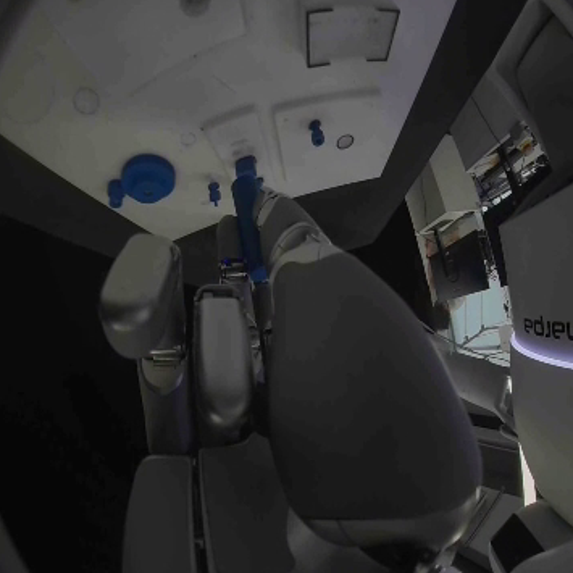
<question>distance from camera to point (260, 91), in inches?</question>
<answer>6.4</answer>
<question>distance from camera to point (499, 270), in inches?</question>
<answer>31.2</answer>
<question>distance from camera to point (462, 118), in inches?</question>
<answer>29.4</answer>
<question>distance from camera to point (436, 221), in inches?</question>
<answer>49.7</answer>
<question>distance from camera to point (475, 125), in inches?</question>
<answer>26.6</answer>
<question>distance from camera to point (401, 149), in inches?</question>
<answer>10.7</answer>
